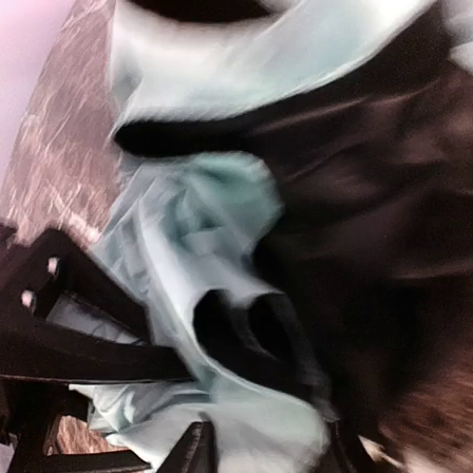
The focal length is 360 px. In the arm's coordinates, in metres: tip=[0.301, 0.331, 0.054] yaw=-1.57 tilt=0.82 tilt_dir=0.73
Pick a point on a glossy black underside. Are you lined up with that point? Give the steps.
Glossy black underside: at (446, 180)
Spot straight below the gripper: (268, 437)
Gap right in the image ≈ 0.045 m
Gap up in the image ≈ 0.077 m
Image right, in the arm's axes = (cos(yaw), sin(yaw)) = (cos(-1.57), sin(-1.57)) = (0.001, -1.000)
Image up, in the arm's axes = (-sin(yaw), cos(yaw)) = (1.000, 0.001)
Move = gap right * image right + gap up * image up = 0.045 * (0.001, -1.000) + 0.077 * (1.000, 0.001) = (0.077, -0.045) m
Target = tip + move = (0.301, 0.331) + (0.077, -0.045) = (0.378, 0.286) m
Length of the move = sqrt(0.077^2 + (-0.045)^2) = 0.089 m
Lined up (within 0.02 m)? 0.089 >= 0.02, so no
